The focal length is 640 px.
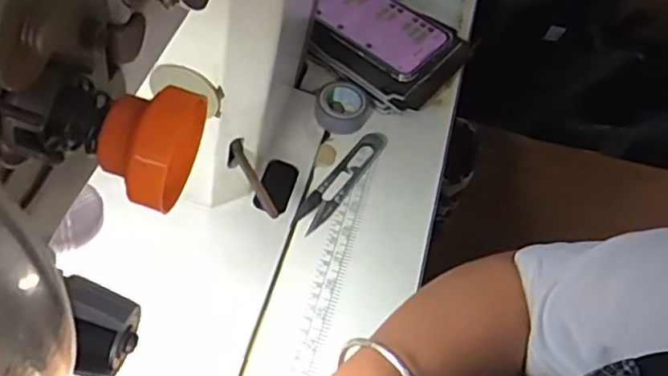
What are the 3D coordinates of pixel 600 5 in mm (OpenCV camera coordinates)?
(476, -325, 1134)

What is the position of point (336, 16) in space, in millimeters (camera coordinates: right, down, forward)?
(2, -167, 620)

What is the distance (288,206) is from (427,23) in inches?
9.35

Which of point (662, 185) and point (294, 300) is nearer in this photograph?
point (294, 300)

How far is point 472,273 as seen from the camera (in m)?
0.422

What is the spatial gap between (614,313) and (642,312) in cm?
1.4

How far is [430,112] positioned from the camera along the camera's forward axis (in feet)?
1.971

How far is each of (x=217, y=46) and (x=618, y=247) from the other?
0.260 meters

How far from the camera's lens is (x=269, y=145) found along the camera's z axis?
56.1 cm

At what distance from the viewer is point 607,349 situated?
0.341m

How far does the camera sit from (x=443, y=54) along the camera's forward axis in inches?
24.00

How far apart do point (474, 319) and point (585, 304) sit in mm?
62

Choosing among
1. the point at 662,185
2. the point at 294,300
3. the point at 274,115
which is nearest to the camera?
the point at 294,300

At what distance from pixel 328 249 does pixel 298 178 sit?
74 millimetres

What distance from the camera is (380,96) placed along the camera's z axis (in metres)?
0.588

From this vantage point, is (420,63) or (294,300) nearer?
(294,300)

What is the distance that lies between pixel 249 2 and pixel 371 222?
0.788 ft

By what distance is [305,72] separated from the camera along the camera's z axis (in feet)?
2.100

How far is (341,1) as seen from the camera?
0.636 meters

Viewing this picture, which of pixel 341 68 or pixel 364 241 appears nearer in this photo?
pixel 364 241

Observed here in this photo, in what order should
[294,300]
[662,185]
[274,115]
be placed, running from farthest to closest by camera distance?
1. [662,185]
2. [274,115]
3. [294,300]

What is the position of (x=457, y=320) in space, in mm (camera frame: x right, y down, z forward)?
(72, 77, 370)

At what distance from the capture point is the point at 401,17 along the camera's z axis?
0.628m
